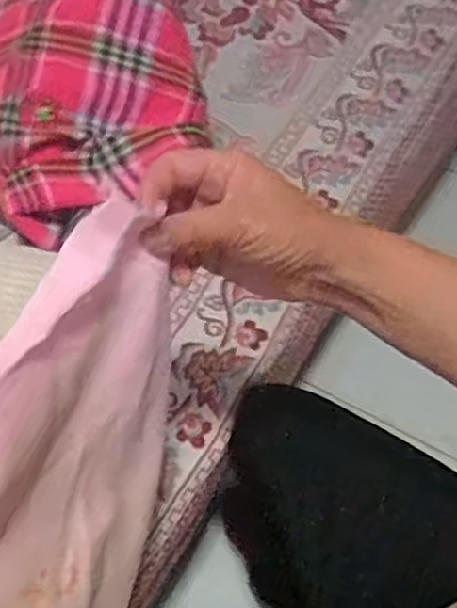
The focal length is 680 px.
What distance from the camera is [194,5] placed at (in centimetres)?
102.1

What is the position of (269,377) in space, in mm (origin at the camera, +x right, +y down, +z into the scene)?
(41, 80, 718)

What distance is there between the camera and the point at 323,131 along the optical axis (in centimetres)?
91.7

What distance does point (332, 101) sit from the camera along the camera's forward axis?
0.939 metres

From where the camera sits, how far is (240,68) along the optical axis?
969 mm

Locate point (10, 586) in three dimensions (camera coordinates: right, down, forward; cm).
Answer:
(-13.9, 18.1, 40.6)

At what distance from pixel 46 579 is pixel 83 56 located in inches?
23.63

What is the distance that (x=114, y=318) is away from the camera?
406 millimetres

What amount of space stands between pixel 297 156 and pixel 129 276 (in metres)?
0.548

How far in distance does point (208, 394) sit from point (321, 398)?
114mm

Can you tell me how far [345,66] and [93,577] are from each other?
761 mm

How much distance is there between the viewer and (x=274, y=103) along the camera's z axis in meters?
0.948

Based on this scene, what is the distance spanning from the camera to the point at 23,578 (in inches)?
16.32

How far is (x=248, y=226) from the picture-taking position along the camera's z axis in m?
0.388

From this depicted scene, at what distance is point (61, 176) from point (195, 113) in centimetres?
20.0

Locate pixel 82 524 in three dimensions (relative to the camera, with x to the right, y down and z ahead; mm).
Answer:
(-103, 156, 457)

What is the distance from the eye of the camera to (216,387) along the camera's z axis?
712 millimetres

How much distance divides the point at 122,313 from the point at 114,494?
0.151m
